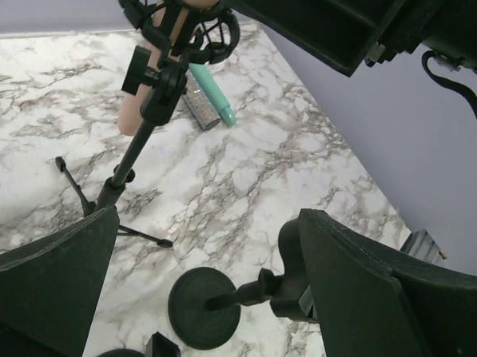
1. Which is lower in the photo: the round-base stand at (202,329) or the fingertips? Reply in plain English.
The round-base stand at (202,329) is lower in the photo.
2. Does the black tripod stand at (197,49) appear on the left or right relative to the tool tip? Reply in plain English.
Horizontally, the black tripod stand at (197,49) is offset from the gripper to the left.
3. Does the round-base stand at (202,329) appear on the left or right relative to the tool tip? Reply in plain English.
Horizontally, the round-base stand at (202,329) is offset from the gripper to the left.
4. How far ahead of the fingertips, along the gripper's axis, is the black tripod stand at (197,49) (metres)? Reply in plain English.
The gripper's remaining advance to be level with the black tripod stand at (197,49) is 0.13 metres.
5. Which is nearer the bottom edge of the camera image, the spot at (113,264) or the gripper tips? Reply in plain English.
The spot at (113,264) is closer to the bottom edge than the gripper tips.
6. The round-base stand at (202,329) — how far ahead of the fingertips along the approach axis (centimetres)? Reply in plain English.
Counting only the direction the gripper points, the round-base stand at (202,329) is ahead of the jaw tips by 3 centimetres.
